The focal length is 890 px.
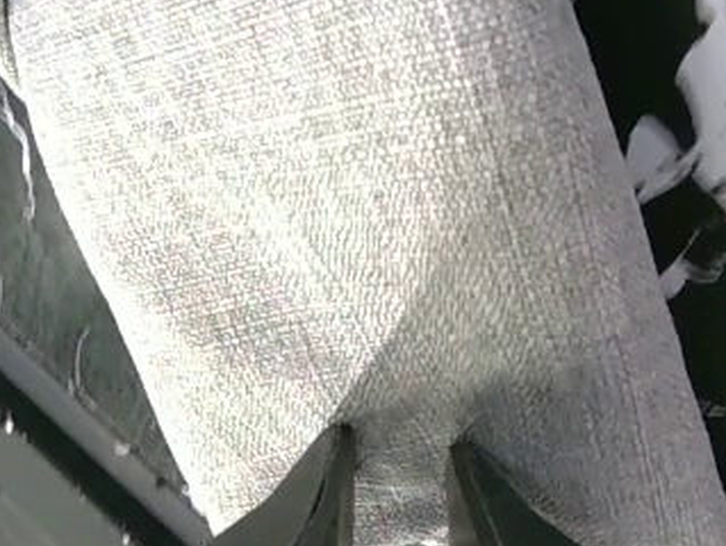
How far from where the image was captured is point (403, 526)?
0.530 ft

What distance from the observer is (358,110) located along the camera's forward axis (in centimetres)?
12.5

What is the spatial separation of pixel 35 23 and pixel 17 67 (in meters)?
0.01

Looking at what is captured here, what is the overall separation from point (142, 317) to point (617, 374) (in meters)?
0.09

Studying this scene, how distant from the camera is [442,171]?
0.398ft

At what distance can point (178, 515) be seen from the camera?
10.15 inches

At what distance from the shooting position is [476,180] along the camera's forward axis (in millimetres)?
120

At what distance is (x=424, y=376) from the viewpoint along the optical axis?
139 millimetres

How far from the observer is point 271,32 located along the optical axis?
0.417ft

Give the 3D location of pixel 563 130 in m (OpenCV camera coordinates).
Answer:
(0.026, -0.018, 0.115)

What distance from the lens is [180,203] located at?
14.9cm

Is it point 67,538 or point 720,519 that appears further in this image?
point 67,538

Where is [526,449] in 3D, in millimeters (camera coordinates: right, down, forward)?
(26, 28, 138)

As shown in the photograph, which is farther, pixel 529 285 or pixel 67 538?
pixel 67 538

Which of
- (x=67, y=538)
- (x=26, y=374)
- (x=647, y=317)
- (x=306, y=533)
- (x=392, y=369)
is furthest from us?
(x=67, y=538)

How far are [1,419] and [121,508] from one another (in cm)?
4.5

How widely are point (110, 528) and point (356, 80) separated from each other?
19.0 cm

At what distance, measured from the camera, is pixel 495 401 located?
5.34 inches

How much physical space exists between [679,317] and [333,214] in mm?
52

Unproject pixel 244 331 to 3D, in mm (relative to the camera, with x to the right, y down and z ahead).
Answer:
(-20, 10, 154)

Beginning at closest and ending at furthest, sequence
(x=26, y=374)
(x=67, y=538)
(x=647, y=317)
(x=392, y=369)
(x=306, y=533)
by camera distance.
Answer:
(x=306, y=533) → (x=647, y=317) → (x=392, y=369) → (x=26, y=374) → (x=67, y=538)

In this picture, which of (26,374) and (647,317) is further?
(26,374)

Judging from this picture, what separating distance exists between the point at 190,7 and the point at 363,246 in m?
0.04
